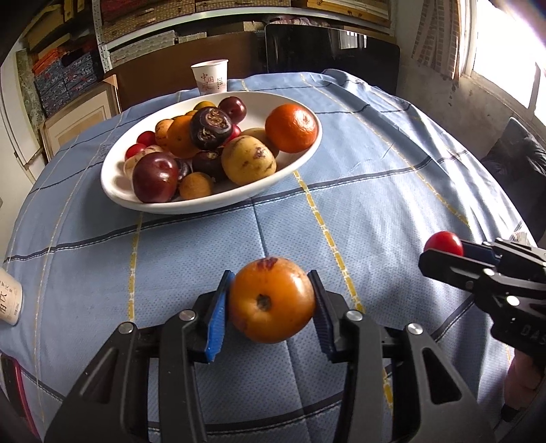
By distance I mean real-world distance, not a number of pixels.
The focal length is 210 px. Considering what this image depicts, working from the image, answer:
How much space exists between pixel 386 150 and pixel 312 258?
200 mm

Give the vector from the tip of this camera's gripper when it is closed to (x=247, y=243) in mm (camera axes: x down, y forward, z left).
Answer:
(-21, 25, 17)

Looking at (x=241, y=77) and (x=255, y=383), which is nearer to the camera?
(x=255, y=383)

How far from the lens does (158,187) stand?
13.0 centimetres

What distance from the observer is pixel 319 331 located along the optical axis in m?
0.086

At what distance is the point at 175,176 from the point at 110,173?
0.362 feet

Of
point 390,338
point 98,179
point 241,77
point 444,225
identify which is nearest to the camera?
point 390,338

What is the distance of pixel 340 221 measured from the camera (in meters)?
0.167

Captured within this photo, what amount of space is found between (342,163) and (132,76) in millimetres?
1256

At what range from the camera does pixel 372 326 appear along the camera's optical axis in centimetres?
6.9

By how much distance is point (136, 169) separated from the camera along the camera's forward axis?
0.125 metres

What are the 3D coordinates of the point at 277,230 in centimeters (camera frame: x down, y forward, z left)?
(0.5, 16.3, -0.6)

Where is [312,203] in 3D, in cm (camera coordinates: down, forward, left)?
(-1.9, 18.0, -3.6)

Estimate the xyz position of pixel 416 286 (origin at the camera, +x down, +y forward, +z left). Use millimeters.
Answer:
(47, 128, -112)

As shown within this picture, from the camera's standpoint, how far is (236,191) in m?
0.138

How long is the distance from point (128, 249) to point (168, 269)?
49 millimetres

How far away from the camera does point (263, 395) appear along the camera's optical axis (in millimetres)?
91

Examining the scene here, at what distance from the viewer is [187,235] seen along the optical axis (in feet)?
0.527

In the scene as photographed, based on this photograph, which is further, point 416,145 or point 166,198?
point 416,145

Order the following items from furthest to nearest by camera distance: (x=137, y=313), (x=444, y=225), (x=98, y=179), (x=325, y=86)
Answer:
(x=325, y=86) → (x=98, y=179) → (x=444, y=225) → (x=137, y=313)

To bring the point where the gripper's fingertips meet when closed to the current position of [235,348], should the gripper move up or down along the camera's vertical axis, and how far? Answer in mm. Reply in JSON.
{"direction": "down", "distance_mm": 40}

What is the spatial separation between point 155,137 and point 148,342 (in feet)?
0.749

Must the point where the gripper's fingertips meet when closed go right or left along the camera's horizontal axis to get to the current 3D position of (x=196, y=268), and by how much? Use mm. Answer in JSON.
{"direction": "left", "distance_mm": 53}

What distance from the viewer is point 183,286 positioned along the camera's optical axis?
0.135 metres

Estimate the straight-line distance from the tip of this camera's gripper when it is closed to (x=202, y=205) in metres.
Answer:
0.067

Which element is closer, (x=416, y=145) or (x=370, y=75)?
(x=416, y=145)

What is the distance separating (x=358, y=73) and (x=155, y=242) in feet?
4.819
